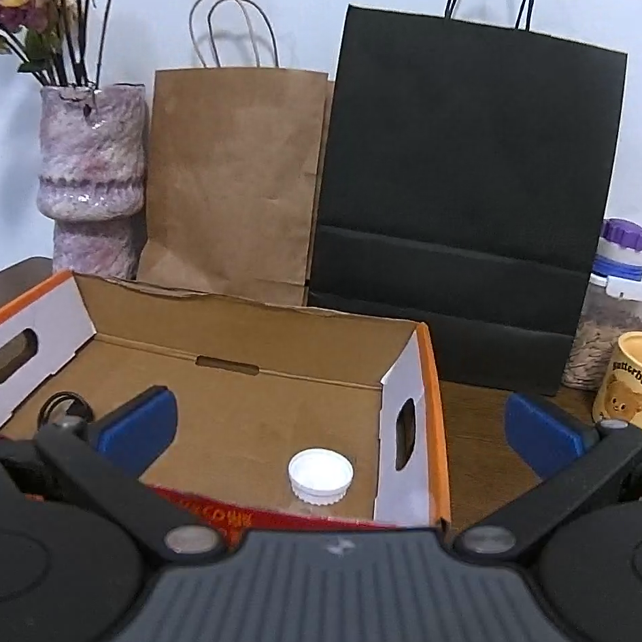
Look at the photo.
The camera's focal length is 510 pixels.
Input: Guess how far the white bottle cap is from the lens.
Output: Maybe 30.3 centimetres.
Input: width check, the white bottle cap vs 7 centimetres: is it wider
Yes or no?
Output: No.
